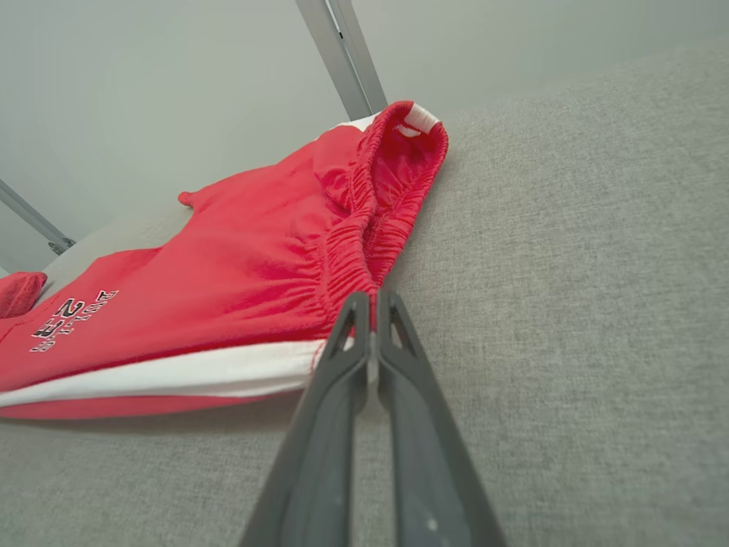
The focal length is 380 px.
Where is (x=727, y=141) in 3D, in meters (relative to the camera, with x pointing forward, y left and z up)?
(0.165, -0.164, 0.060)

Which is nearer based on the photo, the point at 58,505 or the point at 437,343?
the point at 437,343

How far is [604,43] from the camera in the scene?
0.49 m

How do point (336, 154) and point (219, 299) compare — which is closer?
point (219, 299)

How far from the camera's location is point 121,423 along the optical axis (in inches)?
7.74

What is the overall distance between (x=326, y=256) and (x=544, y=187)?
11.5 cm

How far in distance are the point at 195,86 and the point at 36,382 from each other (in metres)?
0.60

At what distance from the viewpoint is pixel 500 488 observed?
0.11 meters

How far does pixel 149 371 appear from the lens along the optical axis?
0.18 meters

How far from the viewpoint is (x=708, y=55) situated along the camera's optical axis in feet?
0.72

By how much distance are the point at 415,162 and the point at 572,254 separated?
0.10 m

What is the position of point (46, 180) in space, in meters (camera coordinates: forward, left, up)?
(0.905, 0.796, 0.233)

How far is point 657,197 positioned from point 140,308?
27.0 centimetres

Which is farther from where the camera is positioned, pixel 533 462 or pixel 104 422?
pixel 104 422

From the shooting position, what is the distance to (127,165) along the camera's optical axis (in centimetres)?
82.0

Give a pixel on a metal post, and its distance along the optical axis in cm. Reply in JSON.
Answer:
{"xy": [342, 52], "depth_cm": 56.7}

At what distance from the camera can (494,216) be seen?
188 millimetres

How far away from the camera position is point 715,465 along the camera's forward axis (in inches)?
3.78
